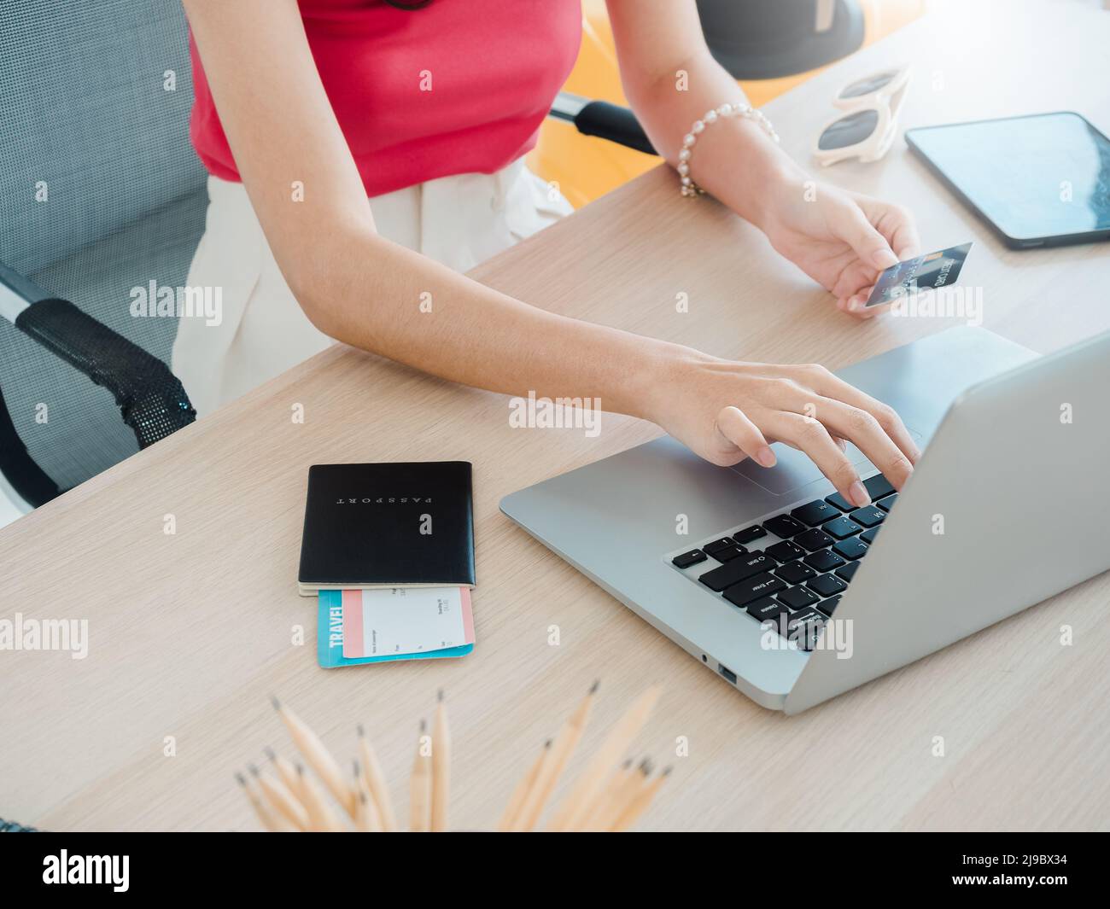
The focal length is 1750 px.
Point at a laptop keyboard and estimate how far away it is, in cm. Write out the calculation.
Pixel: (792, 561)
Endpoints: (709, 590), (897, 496)
Size in pixels = sqrt((897 - 709)^2 + (590 - 496)^2) = 210 px
True size ≈ 13.6 cm
Depth = focal length * true size / size in pixels = 1750 * 13.6 / 210 = 113.3 cm
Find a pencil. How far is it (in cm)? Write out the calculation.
Pixel: (555, 763)
Endpoints: (520, 830), (599, 679)
Size in pixels = sqrt((599 - 520)^2 + (830 - 679)^2) = 170 px
True size ≈ 8.4 cm
Depth = focal length * true size / size in pixels = 1750 * 8.4 / 170 = 86.5 cm
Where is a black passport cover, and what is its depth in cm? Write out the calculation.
Pixel: (388, 525)
Endpoints: (304, 534), (470, 518)
Size in pixels = sqrt((470 - 304)^2 + (534 - 518)^2) = 167 px
True size ≈ 11.2 cm
Depth = focal length * true size / size in pixels = 1750 * 11.2 / 167 = 117.4 cm
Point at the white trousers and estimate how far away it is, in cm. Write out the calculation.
Pixel: (269, 299)
Endpoints: (176, 342), (542, 182)
Size in pixels = sqrt((542 - 176)^2 + (342 - 182)^2) = 399 px
True size ≈ 37.2 cm
Depth = focal length * true size / size in pixels = 1750 * 37.2 / 399 = 163.2 cm
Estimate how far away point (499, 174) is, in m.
1.655
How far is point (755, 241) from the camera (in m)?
1.495
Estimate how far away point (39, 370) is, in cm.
155.6
